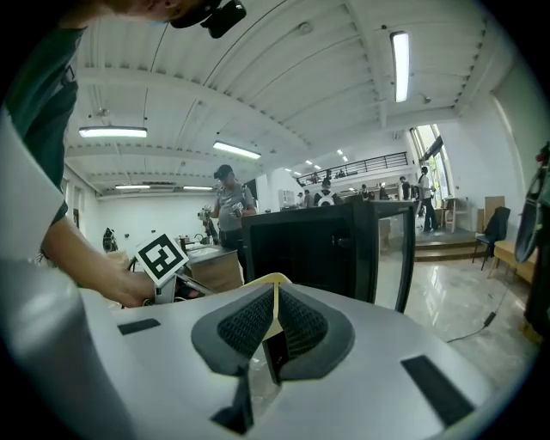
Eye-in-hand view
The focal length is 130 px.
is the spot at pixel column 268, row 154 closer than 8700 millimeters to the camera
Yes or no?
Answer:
Yes.
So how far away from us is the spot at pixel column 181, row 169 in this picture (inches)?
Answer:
Roughly 134.1 inches.
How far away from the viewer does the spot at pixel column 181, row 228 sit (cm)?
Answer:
Roughly 440.8 centimeters.
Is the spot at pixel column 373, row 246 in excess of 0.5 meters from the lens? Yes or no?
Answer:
No.
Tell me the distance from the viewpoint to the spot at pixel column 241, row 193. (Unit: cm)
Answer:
Roughly 141.8 centimeters.
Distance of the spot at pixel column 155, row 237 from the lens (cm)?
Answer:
Roughly 15.4 centimeters.
